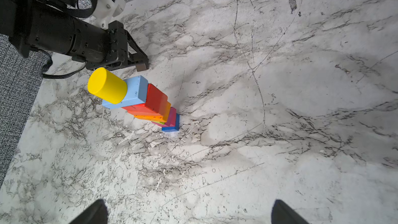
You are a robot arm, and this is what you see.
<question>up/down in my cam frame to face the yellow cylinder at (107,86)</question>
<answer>Move up in the image.</answer>
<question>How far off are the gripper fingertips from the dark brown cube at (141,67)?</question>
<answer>About 0.359 metres.</answer>
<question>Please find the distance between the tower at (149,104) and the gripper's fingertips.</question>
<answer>Estimated at 0.145 metres.</answer>
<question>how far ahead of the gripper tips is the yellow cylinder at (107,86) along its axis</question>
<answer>0.115 metres along the approach axis.</answer>
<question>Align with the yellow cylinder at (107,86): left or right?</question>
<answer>Left!</answer>
